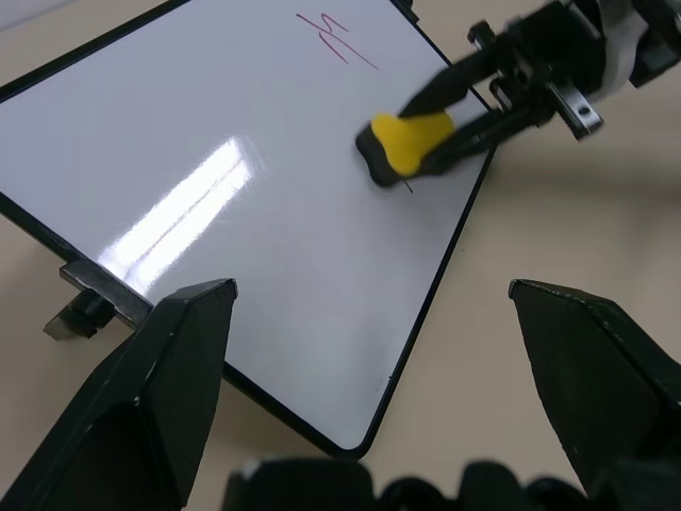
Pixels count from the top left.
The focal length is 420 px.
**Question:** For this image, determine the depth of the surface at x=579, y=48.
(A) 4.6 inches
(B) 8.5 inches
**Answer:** B

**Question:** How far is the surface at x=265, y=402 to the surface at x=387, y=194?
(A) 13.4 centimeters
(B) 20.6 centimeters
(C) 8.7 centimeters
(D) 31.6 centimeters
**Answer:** A

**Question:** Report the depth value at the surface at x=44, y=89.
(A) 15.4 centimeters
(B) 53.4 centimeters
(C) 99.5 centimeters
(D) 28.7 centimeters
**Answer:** A

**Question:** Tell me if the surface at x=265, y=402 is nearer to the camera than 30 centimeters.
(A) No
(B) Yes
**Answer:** B

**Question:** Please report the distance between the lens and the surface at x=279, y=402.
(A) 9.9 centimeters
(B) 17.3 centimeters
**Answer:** B

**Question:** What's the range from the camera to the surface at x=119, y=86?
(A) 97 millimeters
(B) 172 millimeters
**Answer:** B

